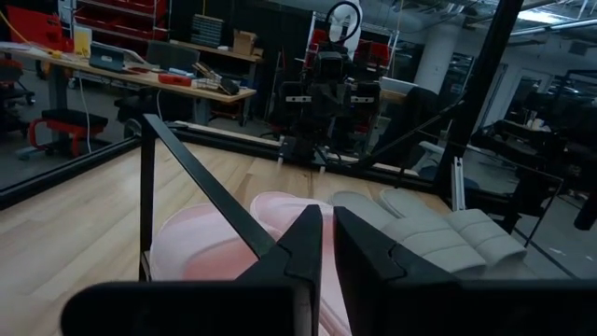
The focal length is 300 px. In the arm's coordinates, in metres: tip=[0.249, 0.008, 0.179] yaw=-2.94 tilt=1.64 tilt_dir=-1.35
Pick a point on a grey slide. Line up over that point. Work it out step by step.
Grey slide: at (425, 234)
Spot straight below the gripper: below the picture
Offset right in the picture ≈ 0.143 m
Offset up in the picture ≈ 0.191 m
Picture right, in the arm's axes = (cos(yaw), sin(yaw)) = (cos(-2.94), sin(-2.94)) = (-0.980, -0.200)
Picture up, in the arm's axes = (-sin(yaw), cos(yaw)) = (0.200, -0.980)
Move = offset right × picture right + offset up × picture up = 0.143 × (-0.980, -0.200) + 0.191 × (0.200, -0.980) = (-0.102, -0.216) m
Target = tip + move = (0.249, 0.008) + (-0.102, -0.216) = (0.147, -0.208) m
Distance to move = √((-0.102)² + (-0.216)²) = 0.239 m
Lined up to begin with (within 0.02 m)? 0.239 ≥ 0.02, so no
